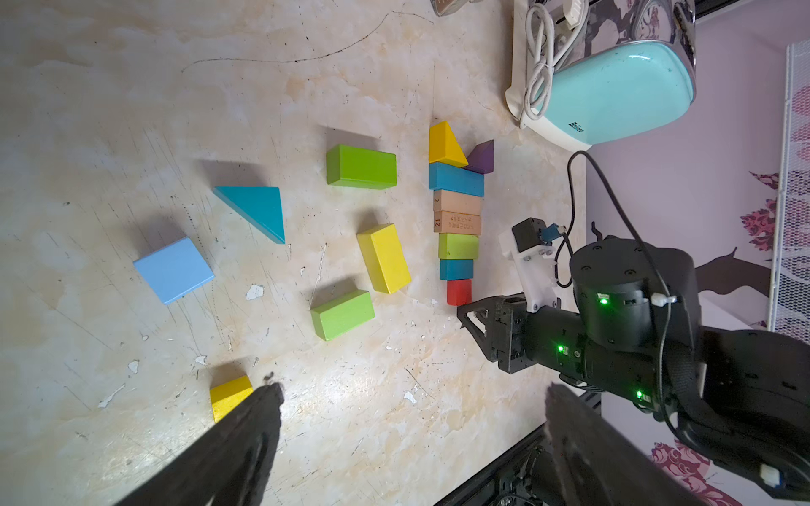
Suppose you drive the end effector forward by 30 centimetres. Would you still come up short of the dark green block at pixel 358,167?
No.
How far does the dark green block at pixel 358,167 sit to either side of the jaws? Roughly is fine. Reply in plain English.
4 centimetres to the left or so.
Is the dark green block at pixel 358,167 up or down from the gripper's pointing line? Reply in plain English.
It's up in the gripper's frame.
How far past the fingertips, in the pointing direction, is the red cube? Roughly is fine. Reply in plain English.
Estimated 23 centimetres.
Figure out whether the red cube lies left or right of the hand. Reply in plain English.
Hmm, right.
